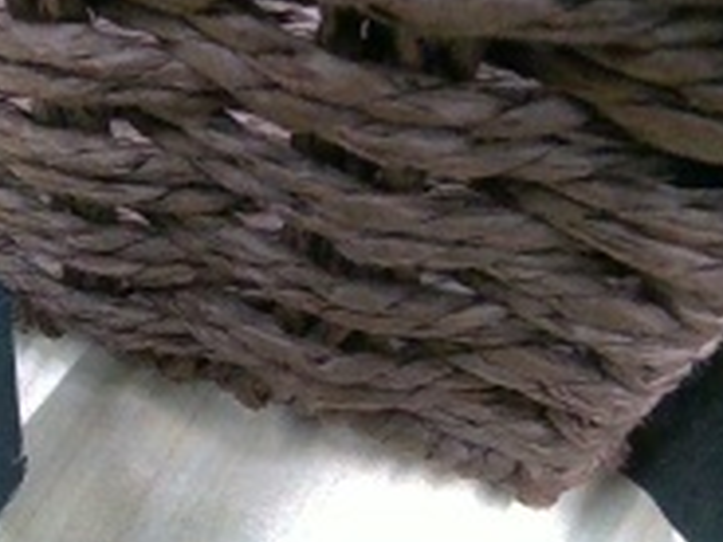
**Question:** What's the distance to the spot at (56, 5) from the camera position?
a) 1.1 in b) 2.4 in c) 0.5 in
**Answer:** b

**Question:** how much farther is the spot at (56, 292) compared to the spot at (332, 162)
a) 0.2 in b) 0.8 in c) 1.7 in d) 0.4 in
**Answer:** b

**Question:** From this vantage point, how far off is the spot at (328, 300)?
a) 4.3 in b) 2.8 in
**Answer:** b

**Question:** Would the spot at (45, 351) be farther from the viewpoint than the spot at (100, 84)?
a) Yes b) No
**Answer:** a

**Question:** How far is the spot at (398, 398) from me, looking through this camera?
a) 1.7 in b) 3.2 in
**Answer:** b

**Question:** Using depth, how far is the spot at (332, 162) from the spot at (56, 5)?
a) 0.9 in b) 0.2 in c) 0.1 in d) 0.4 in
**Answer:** a

